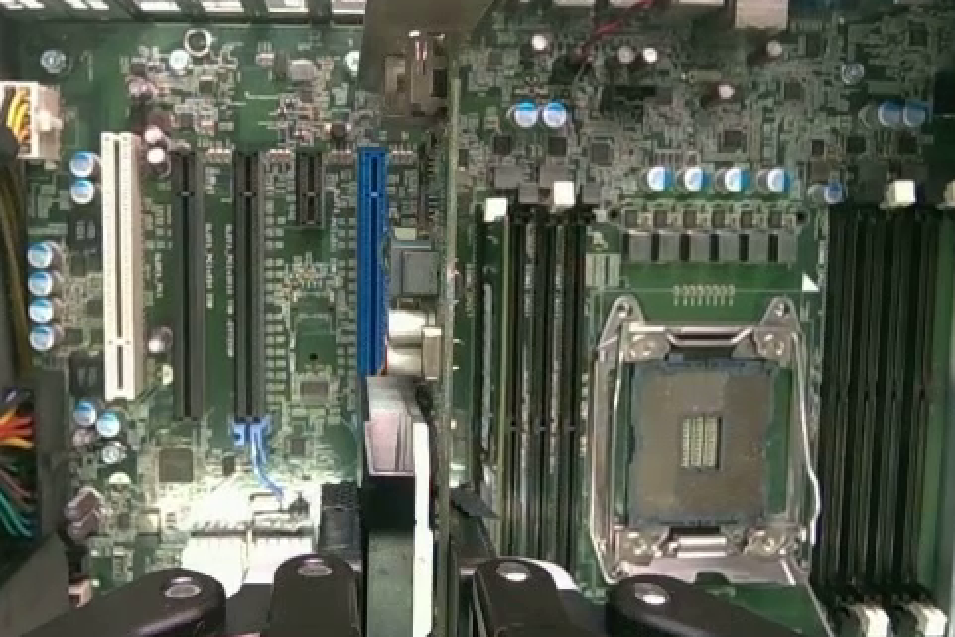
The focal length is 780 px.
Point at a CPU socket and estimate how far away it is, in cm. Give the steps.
Position in the image: (697, 447)
Edge pixels: (702, 324), (702, 572)
Size in the image = 572 − 324 = 248 px
Actual size ≈ 8.6 cm
Distance from the camera = focal length × actual size / size in the image = 780 × 8.6 / 248 = 27.0 cm
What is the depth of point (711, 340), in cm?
26.9
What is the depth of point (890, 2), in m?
0.24
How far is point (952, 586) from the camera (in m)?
0.28
